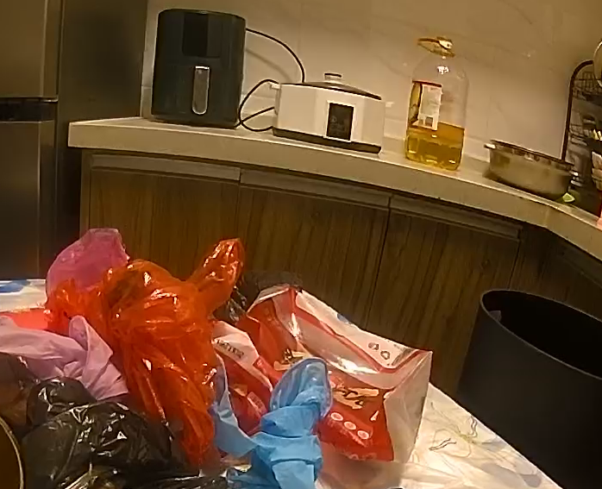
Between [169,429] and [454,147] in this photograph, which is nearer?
[169,429]

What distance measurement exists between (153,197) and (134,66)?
573 mm

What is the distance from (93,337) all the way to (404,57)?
1.460 metres

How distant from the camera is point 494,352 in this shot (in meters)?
0.474

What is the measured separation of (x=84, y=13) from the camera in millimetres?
971

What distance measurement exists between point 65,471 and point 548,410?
1.305 feet

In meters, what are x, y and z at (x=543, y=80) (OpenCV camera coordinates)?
(0.809, -0.549, 1.548)

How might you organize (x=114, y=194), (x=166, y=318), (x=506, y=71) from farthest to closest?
1. (x=506, y=71)
2. (x=114, y=194)
3. (x=166, y=318)

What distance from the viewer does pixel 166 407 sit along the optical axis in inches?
10.10

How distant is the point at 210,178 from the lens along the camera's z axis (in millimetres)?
1026

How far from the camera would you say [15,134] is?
0.848m

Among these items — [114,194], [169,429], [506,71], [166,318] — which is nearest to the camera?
[169,429]

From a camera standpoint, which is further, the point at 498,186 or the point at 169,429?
the point at 498,186

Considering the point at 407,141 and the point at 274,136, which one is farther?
the point at 407,141

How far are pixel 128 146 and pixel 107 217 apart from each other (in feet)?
0.523

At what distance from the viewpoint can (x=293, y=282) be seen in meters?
0.461

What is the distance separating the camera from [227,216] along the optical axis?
1.045m

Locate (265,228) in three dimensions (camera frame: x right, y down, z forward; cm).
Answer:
(-7.0, -3.0, 105.3)

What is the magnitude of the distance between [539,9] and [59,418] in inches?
70.72

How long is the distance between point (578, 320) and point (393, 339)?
55.7 cm

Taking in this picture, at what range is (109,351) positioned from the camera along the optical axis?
0.273 m

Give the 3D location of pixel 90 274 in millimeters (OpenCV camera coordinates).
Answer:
(-185, 24, 444)

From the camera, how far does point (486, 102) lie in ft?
5.123
